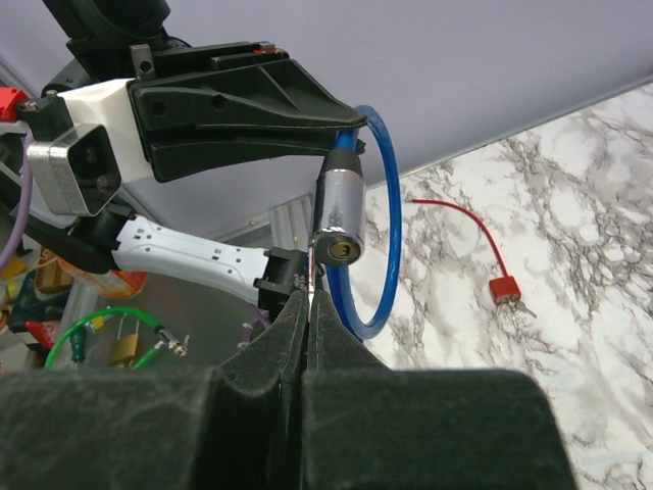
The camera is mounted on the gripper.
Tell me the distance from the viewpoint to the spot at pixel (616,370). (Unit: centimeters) Estimated at 44.9 centimeters.
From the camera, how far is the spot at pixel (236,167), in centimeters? It's 75.0 centimeters away.
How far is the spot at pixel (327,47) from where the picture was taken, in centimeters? 61.3 centimeters.
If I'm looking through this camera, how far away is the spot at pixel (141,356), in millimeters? It's roughly 699 millimeters from the lens.
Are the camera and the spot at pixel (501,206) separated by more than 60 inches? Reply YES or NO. NO
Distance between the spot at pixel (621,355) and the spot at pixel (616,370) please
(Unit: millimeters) approx 19 millimeters
